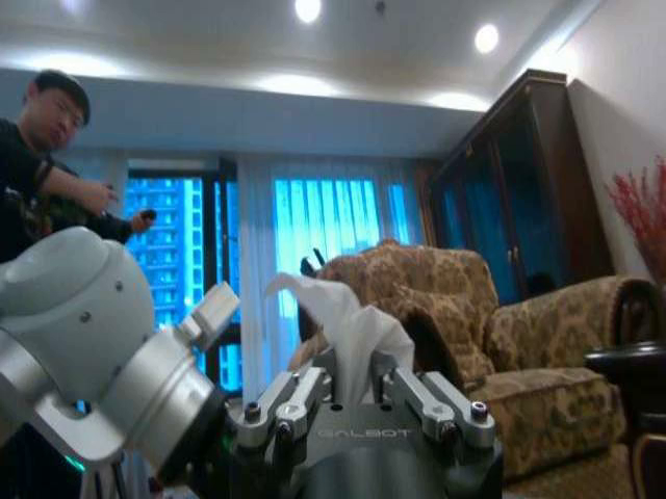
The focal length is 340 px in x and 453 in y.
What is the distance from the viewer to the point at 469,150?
10.618 ft

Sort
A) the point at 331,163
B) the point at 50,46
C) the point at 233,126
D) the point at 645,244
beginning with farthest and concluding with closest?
the point at 331,163 > the point at 233,126 > the point at 50,46 > the point at 645,244

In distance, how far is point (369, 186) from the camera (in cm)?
393.2

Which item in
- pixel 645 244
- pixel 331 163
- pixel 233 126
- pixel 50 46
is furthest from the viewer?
pixel 331 163

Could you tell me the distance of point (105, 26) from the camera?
8.102ft

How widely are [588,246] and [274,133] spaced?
2.727m

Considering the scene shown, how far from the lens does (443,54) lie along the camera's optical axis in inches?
120.75

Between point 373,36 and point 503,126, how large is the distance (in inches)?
48.95

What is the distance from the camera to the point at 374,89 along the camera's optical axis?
10.093 feet

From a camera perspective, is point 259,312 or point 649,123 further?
point 259,312

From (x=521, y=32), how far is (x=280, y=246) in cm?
269.0

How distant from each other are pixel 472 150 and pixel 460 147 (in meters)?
0.159

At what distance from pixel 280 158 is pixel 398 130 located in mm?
1282

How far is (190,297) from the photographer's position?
319.9 cm

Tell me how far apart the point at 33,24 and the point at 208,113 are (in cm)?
121.6

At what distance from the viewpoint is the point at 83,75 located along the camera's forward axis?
7.936ft

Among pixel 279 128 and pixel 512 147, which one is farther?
pixel 279 128

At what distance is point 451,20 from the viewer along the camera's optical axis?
9.083ft

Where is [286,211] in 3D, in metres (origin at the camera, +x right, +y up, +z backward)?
(-0.535, 0.339, -3.605)

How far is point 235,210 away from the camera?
3.465m

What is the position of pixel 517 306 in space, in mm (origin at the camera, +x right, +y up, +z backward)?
(842, -184, -1560)

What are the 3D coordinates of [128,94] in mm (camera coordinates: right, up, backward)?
(-1650, 948, -2651)

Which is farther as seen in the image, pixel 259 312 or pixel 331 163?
pixel 331 163
